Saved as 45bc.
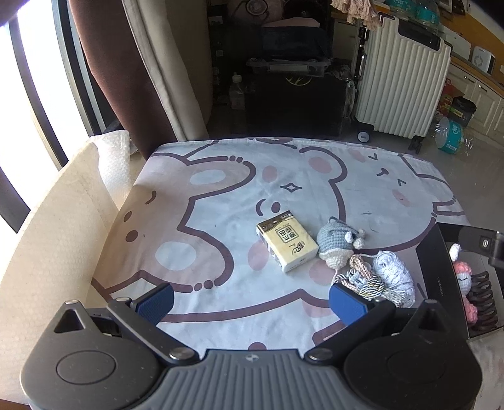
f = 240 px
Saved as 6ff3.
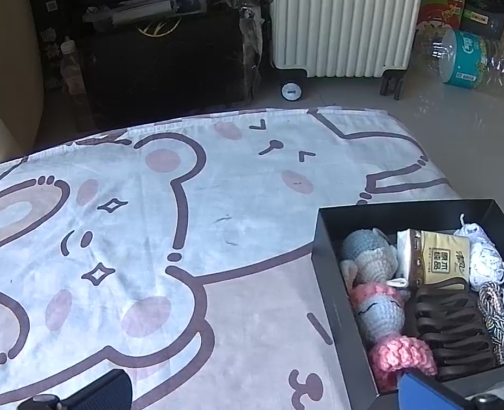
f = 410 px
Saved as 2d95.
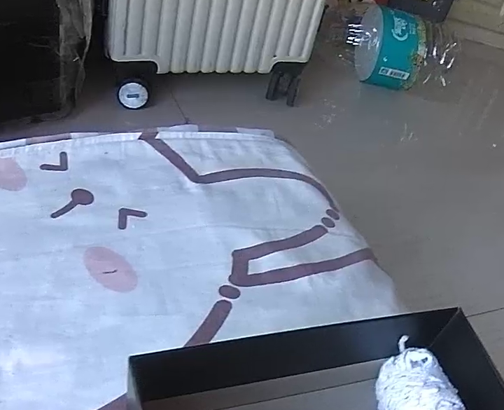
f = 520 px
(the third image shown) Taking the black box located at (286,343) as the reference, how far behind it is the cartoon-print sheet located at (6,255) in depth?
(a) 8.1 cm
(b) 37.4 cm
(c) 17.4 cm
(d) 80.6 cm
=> (a)
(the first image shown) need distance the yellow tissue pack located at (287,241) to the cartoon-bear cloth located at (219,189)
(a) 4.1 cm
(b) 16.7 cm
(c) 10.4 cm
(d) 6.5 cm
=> (b)
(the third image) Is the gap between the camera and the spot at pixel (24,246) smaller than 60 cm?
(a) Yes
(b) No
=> (a)
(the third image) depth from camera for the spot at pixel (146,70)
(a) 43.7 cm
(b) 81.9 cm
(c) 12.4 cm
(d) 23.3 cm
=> (b)
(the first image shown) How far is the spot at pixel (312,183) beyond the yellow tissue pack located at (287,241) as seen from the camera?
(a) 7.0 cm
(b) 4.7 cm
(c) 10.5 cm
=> (c)
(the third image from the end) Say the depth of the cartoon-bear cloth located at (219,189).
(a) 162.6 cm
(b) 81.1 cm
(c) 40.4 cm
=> (c)
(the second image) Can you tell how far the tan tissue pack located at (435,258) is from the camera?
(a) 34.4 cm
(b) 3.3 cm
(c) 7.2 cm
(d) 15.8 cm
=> (a)
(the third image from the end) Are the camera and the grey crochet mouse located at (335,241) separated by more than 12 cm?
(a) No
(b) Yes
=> (b)
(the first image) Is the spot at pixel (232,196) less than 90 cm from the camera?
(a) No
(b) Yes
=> (b)
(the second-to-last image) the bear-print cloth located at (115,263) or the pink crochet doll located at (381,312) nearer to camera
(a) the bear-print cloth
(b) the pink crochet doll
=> (b)
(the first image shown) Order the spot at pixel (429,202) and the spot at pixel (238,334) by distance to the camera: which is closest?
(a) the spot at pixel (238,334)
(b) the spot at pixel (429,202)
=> (a)
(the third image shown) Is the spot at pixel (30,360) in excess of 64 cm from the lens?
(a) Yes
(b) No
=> (b)
